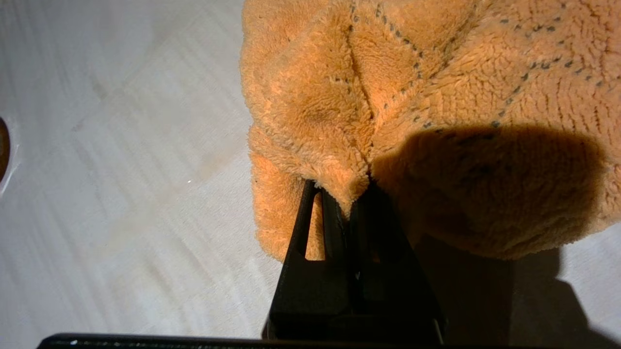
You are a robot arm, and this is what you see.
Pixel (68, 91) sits 7.9 inches from the camera.
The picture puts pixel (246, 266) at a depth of 6.0 inches.
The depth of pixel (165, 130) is 6.9 inches.
